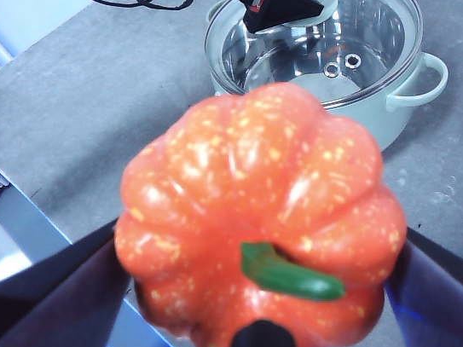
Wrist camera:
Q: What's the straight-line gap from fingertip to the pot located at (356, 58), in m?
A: Around 0.43 m.
